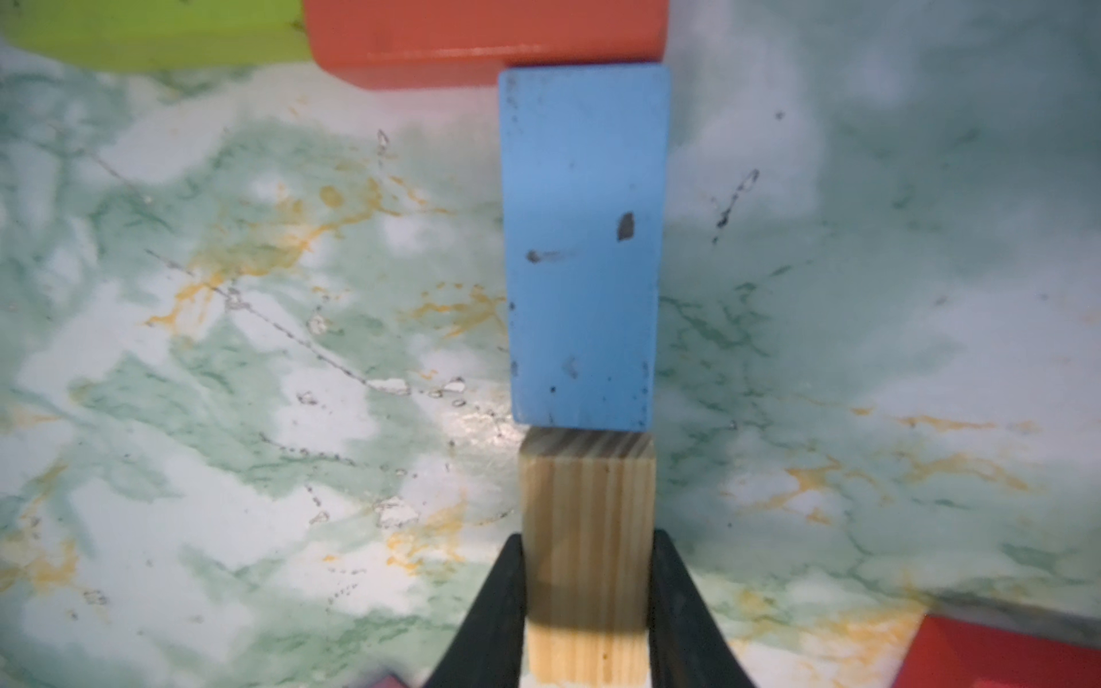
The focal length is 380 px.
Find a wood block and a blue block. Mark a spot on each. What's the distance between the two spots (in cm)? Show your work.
Wood block: at (586, 500), depth ≈ 8.0 cm
Blue block: at (584, 238), depth ≈ 6.9 cm
Difference across the image ≈ 4.8 cm
Depth difference = 8.0 − 6.9 = 1.1 cm
Straight-line distance = √(difference across the image² + depth difference²) = √(4.8² + 1.1²) = 4.9 cm
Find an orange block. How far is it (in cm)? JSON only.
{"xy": [476, 36], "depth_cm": 6.2}
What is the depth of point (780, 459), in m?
0.091
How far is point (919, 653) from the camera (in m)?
0.098
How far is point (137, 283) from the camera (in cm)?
9.8
